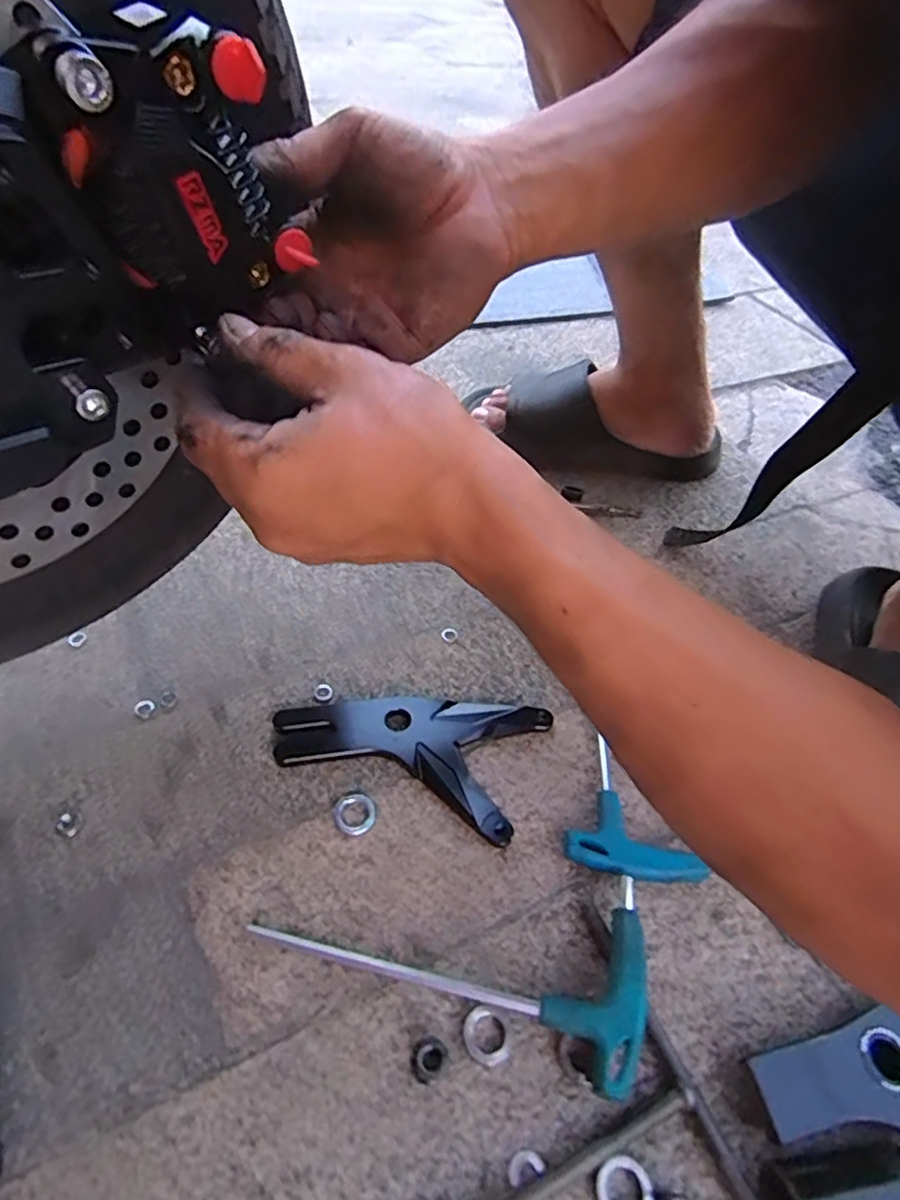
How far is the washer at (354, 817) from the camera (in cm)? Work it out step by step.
Opposite edges: (353, 792), (353, 838)
True span ≈ 2.7 cm
Span in pixels = 838 - 792 = 46 px
Focal length ≈ 650 px
Distance = focal length × true span / span in pixels = 650 × 2.7 / 46 = 38.2 cm
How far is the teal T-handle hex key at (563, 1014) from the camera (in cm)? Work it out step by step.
Opposite edges: (252, 923), (627, 1097)
True span ≈ 21.7 cm
Span in pixels = √((627 - 252)² + (1097 - 923)²) = 413 px
Distance = focal length × true span / span in pixels = 650 × 21.7 / 413 = 34.2 cm
